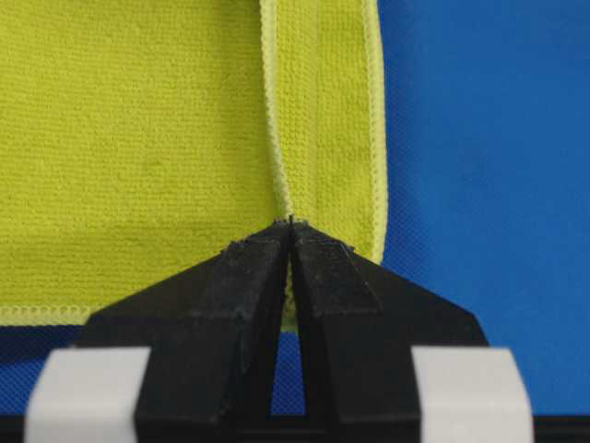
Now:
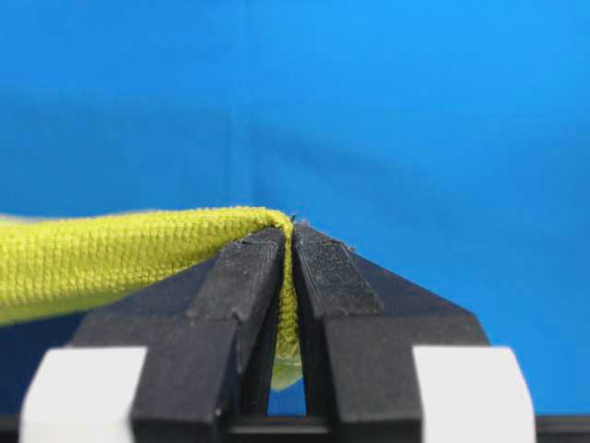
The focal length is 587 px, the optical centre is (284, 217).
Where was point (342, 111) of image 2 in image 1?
out of view
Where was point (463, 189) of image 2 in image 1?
out of view
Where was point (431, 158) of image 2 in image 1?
out of view
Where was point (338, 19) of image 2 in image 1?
out of view
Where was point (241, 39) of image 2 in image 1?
out of view
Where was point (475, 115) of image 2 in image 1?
out of view
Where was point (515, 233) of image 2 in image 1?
out of view
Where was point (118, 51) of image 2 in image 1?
out of view
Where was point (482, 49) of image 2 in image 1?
out of view
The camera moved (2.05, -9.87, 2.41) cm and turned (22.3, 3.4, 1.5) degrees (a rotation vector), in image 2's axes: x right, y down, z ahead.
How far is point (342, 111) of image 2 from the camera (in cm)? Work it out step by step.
Same point in image 1: out of view, so can't triangulate
Estimated depth ≈ 31.7 cm
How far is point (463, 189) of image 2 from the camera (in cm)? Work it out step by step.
Same point in image 1: out of view, so can't triangulate
Estimated depth ≈ 29.9 cm
